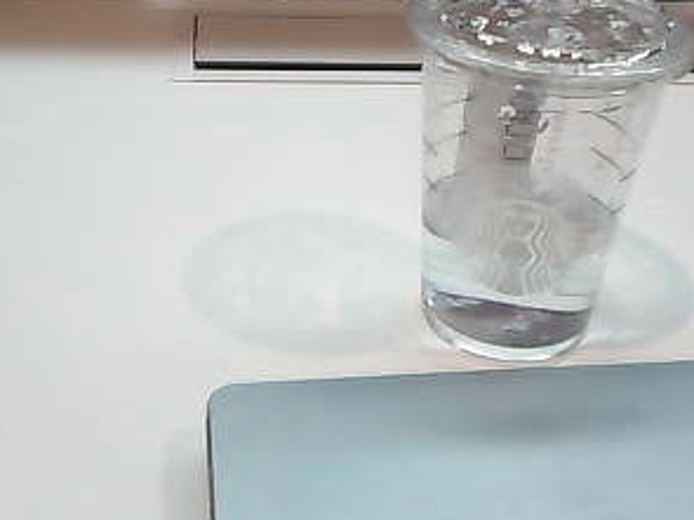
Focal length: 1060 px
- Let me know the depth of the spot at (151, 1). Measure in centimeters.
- Depth: 69.6 centimeters.
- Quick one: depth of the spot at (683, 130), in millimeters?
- The depth is 574 millimeters.
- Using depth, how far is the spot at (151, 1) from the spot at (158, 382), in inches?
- Close to 15.5 inches.
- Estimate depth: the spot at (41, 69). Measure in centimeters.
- About 59.1 centimeters from the camera.
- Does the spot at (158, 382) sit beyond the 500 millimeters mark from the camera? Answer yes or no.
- no
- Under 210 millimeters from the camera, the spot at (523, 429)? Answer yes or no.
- no
